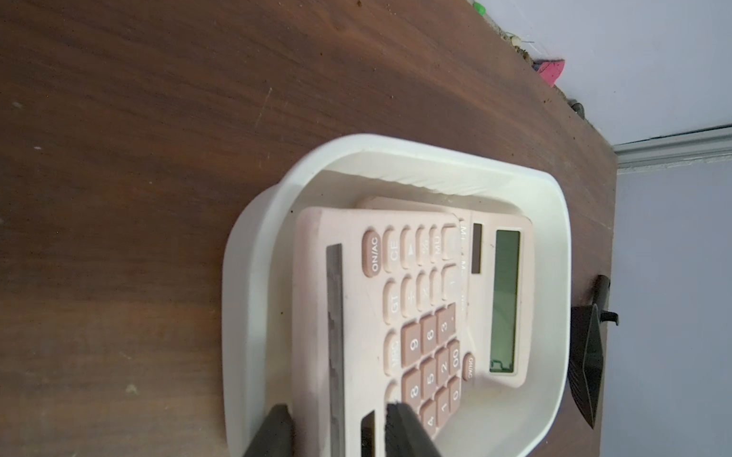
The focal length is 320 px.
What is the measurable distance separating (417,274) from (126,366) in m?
0.128

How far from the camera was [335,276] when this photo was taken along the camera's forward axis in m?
0.103

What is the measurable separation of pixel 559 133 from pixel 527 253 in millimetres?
234

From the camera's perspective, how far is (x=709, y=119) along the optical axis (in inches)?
20.48

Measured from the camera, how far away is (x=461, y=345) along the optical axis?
0.704 feet

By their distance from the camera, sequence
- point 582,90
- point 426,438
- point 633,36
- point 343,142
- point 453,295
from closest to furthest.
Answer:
1. point 426,438
2. point 343,142
3. point 453,295
4. point 633,36
5. point 582,90

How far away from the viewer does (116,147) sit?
0.115m

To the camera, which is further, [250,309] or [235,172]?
[235,172]

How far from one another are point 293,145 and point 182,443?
5.54 inches

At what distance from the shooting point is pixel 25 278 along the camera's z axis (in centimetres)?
9.7

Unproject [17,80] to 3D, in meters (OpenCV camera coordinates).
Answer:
(-0.116, -0.046, 0.097)

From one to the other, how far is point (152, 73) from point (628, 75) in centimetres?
51.3

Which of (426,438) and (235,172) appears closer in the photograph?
(426,438)

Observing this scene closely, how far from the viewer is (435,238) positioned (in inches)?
6.68

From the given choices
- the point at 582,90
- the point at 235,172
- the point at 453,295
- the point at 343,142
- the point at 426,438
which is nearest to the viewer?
the point at 426,438

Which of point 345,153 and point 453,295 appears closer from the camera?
point 345,153

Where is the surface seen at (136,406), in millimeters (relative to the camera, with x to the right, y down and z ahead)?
(-92, 67, 118)

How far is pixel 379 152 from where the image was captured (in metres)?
0.119

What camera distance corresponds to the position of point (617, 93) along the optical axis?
1.518 feet

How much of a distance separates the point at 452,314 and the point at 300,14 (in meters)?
0.174

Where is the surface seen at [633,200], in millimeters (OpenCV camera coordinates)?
(457, -43, 606)

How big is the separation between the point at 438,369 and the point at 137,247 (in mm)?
150

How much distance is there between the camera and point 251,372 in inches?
3.34
